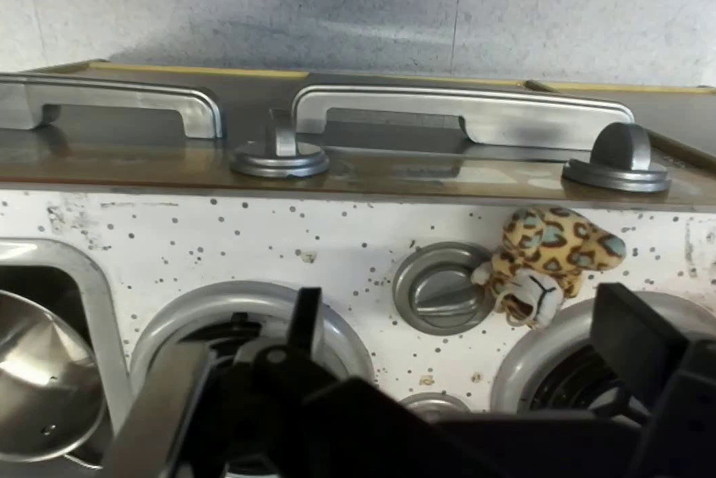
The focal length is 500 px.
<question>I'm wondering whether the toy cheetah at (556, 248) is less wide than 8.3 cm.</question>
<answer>Yes</answer>
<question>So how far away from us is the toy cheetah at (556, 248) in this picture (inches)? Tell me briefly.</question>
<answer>The toy cheetah at (556, 248) lies at roughly 8.4 in from the camera.</answer>
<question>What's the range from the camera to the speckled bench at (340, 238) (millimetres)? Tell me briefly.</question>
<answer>The speckled bench at (340, 238) sits 244 mm from the camera.</answer>
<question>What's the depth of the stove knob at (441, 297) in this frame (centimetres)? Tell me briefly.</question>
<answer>The camera sees the stove knob at (441, 297) at a depth of 25.2 cm.</answer>
